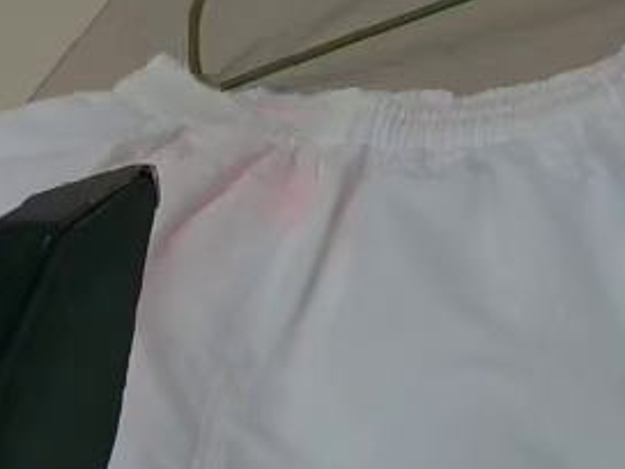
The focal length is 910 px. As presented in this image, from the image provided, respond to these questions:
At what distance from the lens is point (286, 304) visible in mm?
258

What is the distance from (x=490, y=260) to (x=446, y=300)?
17 mm

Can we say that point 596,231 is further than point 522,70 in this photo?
No

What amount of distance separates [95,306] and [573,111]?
0.227 meters

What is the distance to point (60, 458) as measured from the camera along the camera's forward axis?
0.077 m

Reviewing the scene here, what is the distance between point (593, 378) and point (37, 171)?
202 mm

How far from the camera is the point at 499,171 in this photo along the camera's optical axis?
0.894ft

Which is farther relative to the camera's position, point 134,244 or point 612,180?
point 612,180

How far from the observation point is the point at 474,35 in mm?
352

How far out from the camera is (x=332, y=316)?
0.252 m

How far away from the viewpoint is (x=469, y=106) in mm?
309

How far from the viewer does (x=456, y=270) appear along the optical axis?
0.818ft

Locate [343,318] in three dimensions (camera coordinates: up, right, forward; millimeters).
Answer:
(-22, 8, 250)

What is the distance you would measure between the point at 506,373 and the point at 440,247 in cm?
4.7

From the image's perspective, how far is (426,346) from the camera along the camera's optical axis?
23.5cm

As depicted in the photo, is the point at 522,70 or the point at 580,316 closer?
the point at 580,316

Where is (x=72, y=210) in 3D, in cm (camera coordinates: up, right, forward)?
(0.2, -2.2, 8.4)

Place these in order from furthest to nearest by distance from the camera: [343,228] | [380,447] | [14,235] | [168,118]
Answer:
[168,118]
[343,228]
[380,447]
[14,235]

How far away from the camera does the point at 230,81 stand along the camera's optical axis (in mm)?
374

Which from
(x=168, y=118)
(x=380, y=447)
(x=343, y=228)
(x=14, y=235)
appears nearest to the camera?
(x=14, y=235)

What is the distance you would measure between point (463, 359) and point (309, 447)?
0.043 metres

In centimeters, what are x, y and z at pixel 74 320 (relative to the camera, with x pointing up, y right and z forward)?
(-0.7, -2.0, 8.0)

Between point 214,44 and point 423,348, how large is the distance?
0.213 m
